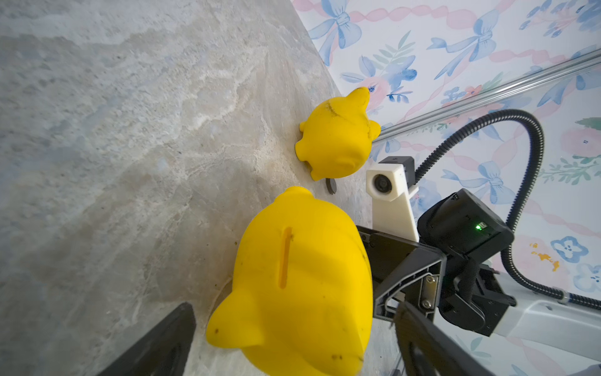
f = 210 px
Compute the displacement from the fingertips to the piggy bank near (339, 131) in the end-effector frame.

56mm right, then 31mm up, then 211mm forward.

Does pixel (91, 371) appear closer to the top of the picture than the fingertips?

No.

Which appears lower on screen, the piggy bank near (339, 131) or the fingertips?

The fingertips.

